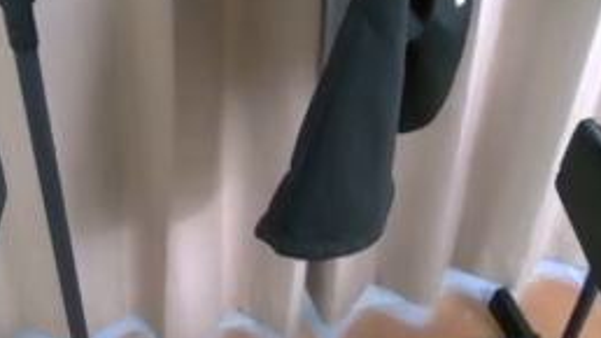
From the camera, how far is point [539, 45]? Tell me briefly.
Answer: The depth is 116.5 cm.
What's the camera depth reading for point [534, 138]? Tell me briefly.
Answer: Close to 126.8 cm.
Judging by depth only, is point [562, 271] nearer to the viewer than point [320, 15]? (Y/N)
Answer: N.
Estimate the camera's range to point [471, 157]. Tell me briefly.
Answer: Roughly 131.3 cm from the viewpoint.
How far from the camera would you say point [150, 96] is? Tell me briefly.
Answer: It's 102.3 cm away.
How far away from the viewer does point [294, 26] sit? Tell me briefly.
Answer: Estimated at 101.4 cm.
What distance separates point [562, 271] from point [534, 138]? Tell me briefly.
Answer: It comes to 40.7 cm.
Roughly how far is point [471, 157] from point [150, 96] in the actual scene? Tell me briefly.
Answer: Estimated: 57.4 cm.
